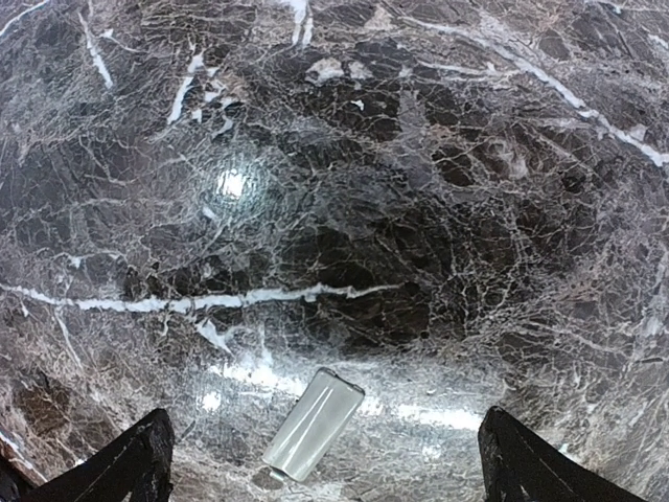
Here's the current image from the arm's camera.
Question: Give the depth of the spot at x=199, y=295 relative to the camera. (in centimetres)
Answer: 15.9 centimetres

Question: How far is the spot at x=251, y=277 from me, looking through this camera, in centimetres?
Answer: 15.4 centimetres

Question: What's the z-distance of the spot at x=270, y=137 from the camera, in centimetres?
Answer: 15.0 centimetres

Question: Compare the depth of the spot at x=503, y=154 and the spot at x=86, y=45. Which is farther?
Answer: The spot at x=86, y=45

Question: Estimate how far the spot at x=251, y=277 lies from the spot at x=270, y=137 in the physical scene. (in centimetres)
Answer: 6.2 centimetres

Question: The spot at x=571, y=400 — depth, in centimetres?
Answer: 13.3 centimetres

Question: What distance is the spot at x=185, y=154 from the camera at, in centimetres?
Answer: 15.7 centimetres

